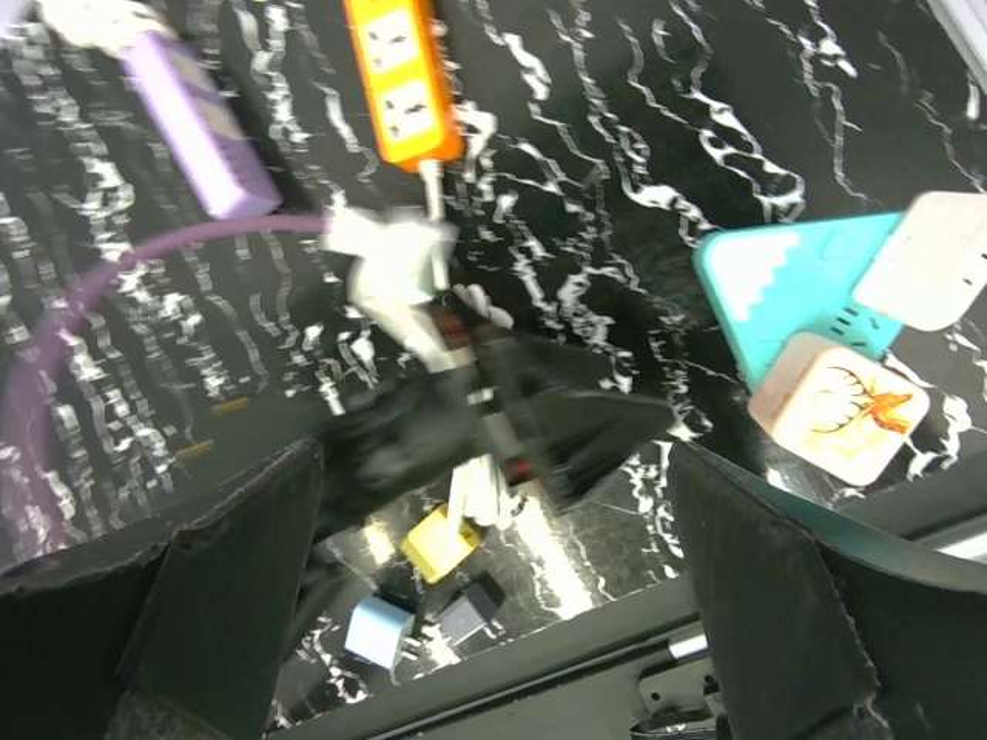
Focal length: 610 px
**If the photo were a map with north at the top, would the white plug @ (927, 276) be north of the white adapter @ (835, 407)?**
yes

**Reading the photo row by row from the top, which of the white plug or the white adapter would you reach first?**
the white plug

